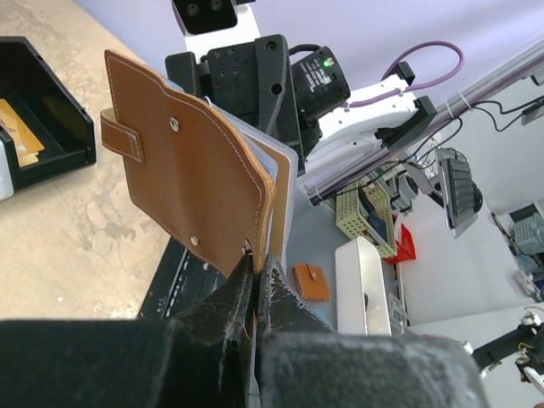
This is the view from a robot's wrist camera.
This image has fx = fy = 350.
Camera-wise, pixel (90, 61) or pixel (225, 57), which is closer? Answer: Pixel (225, 57).
Camera-wise, pixel (472, 273) or pixel (77, 296), which is closer? Answer: Pixel (77, 296).
Camera-wise, pixel (536, 199) or pixel (58, 196), which is closer? Answer: Pixel (58, 196).
Pixel (180, 271) is how far from the camera? (in centimeters) Roughly is fine. Answer: ~57 centimeters.
From pixel (180, 271), how far is pixel (77, 296)? (in centimeters) Roughly is fine. Answer: ~16 centimeters.
Next, the distance between pixel (225, 57) and pixel (472, 273). (in centimeters) Roughly is fine. Answer: ~293 centimeters.
